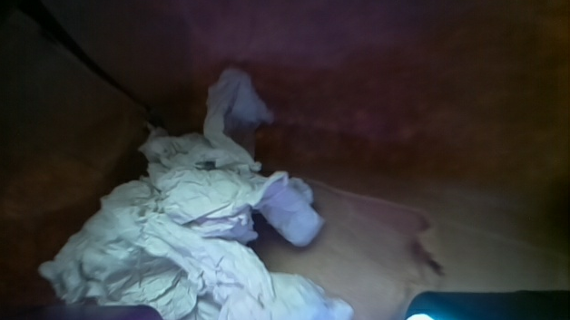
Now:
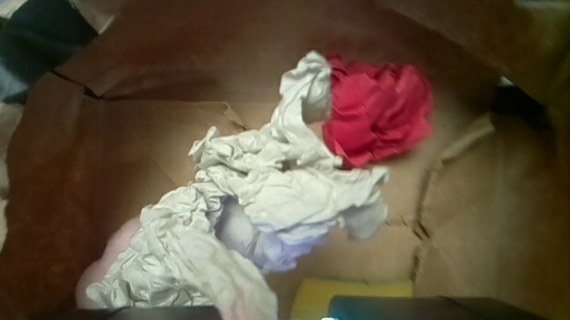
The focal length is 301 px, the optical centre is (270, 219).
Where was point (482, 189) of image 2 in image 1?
out of view
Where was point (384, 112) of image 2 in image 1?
moved
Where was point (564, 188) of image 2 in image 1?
out of view
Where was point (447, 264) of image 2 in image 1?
out of view
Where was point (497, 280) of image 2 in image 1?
out of view
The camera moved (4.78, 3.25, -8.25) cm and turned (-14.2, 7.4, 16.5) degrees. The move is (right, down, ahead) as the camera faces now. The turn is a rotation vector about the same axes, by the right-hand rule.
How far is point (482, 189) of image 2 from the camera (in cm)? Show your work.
Match in image 1: out of view, so can't triangulate
Estimated depth ≈ 16.3 cm
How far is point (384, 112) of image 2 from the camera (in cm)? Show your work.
Match in image 1: it moved, so can't triangulate
Estimated depth ≈ 13.1 cm
